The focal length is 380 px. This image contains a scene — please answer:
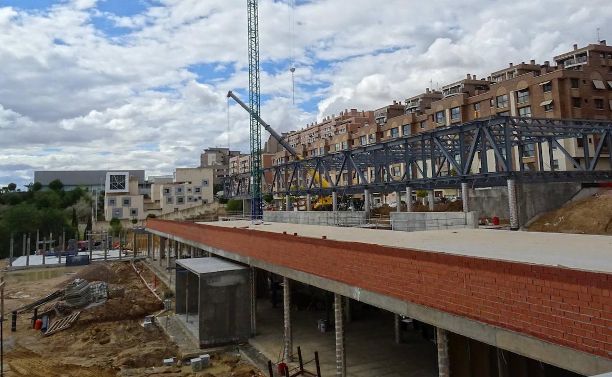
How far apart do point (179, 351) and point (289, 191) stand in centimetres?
3898

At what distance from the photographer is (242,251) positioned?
1759 cm

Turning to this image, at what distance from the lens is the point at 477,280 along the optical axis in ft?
22.2

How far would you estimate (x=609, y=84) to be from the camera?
48.2 m

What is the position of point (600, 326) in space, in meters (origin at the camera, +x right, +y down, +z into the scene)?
(3.92, 1.84, 5.04)

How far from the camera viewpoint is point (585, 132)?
36375 millimetres

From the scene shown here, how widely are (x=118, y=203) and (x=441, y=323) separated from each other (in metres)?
80.7

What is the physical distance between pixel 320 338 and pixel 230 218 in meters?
28.9

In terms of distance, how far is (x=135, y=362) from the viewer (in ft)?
52.2

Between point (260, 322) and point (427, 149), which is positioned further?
point (427, 149)

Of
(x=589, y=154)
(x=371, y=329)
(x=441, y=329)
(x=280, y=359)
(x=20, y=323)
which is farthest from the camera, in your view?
(x=589, y=154)

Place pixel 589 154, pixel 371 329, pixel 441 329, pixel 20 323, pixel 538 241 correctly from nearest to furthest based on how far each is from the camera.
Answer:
pixel 441 329 → pixel 538 241 → pixel 371 329 → pixel 20 323 → pixel 589 154

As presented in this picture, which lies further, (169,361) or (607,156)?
(607,156)

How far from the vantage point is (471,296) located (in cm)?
690

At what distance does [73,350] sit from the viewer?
18.5 meters

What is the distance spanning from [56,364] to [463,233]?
18155mm

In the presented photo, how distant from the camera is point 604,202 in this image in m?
25.4

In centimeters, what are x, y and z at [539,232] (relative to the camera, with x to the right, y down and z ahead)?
(902, 172, 1468)

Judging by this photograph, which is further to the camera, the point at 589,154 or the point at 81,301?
the point at 589,154

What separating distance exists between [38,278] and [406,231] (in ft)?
131

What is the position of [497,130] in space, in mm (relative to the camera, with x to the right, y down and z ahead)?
(15640, -4734, 30906)

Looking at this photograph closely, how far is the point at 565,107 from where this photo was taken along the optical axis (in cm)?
4450

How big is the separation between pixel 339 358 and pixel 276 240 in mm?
4810
